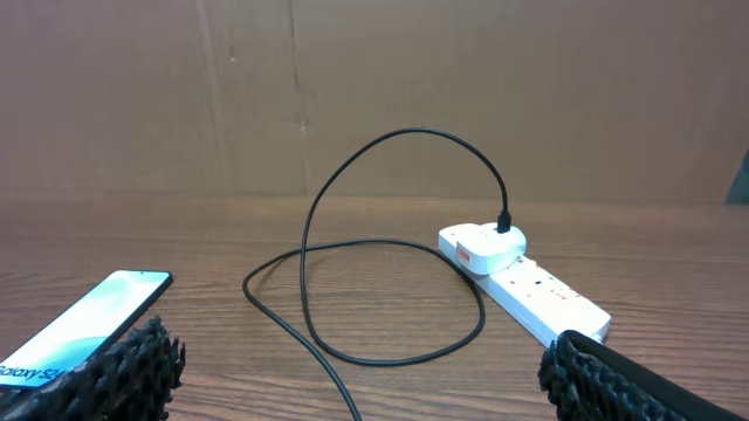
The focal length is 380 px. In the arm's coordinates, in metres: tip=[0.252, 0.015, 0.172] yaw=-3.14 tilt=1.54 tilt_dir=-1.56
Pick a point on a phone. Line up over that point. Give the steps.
Phone: at (97, 319)
Going straight down, the gripper lands: below the image
Error right in the image ≈ -0.274 m
Error up in the image ≈ 0.209 m
Image right, in the arm's axes = (cos(yaw), sin(yaw)) = (cos(-3.14), sin(-3.14)) = (-1.000, -0.002)
Image up, in the arm's axes = (-sin(yaw), cos(yaw)) = (0.002, -1.000)
Move = error right * image right + error up * image up = -0.274 * (-1.000, -0.002) + 0.209 * (0.002, -1.000) = (0.274, -0.208) m
New position = tip + move = (0.252, 0.015) + (0.274, -0.208) = (0.526, -0.193) m
Distance to move = sqrt(0.274^2 + (-0.208)^2) = 0.344 m
Lined up already (within 0.02 m)? 0.344 >= 0.02, so no
